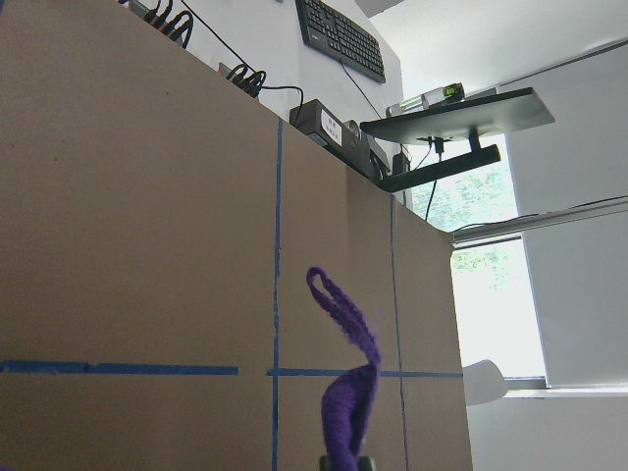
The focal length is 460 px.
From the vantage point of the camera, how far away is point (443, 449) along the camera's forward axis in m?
1.043

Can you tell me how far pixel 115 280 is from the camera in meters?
0.450

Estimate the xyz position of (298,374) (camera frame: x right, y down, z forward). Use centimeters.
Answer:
(-2.3, 19.7, 66.1)

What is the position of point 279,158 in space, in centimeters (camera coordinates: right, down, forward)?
(-5.6, -12.6, 72.1)

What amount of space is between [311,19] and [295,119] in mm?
315

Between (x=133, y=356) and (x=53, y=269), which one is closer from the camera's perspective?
(x=53, y=269)

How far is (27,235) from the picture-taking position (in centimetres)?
39.0

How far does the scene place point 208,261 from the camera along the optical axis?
1.823 feet

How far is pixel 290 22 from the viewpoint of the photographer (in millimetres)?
1040

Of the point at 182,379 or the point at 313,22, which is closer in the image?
the point at 182,379

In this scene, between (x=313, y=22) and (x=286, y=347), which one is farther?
(x=313, y=22)

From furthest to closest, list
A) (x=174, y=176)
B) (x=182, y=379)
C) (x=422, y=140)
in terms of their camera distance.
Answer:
(x=422, y=140) > (x=174, y=176) > (x=182, y=379)

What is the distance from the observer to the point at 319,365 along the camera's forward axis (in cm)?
70.6

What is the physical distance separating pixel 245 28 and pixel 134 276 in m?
0.608

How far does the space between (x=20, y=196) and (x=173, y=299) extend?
181 millimetres

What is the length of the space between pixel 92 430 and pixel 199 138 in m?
0.352

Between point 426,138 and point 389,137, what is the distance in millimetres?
111

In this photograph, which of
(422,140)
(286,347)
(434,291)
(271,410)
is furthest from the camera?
(434,291)

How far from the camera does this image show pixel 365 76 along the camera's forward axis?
135.4 cm

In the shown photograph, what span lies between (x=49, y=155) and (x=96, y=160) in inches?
1.82

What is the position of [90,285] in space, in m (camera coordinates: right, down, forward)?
(-0.210, 0.044, 0.428)

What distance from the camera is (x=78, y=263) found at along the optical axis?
421 millimetres

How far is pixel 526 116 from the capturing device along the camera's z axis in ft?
3.010
